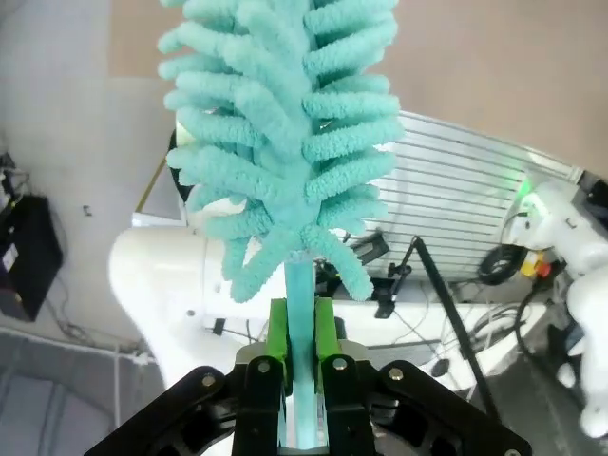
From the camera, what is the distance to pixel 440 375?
1174mm

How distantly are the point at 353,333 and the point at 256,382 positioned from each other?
35.18 inches

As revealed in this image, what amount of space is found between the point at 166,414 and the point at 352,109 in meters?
0.101

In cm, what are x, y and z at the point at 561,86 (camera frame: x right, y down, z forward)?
(47.1, -27.0, 46.8)

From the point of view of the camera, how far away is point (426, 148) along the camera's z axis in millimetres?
707

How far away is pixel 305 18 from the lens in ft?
0.275

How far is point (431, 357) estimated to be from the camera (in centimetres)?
107.4

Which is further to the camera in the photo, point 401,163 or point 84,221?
point 84,221

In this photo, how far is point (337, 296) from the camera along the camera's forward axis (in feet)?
2.866

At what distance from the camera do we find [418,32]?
423 millimetres

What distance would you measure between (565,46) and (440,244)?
60.7cm

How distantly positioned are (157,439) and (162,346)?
12.99 inches

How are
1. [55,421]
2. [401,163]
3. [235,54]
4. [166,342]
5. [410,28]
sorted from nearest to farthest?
[235,54] → [166,342] → [410,28] → [401,163] → [55,421]

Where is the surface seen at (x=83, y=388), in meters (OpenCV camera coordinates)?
(-1.861, 1.288, 2.251)

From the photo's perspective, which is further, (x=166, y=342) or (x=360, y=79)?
(x=166, y=342)

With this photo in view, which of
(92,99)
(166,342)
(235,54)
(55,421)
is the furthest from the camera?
(55,421)

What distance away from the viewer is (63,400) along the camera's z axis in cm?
211.0

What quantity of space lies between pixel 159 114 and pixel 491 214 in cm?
131.5

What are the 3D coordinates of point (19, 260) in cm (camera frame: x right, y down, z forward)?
(-142.0, 13.4, 128.4)

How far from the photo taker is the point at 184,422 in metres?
0.082

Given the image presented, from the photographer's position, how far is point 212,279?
0.364 m

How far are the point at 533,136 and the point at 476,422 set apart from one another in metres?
0.647

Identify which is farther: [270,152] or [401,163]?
[401,163]
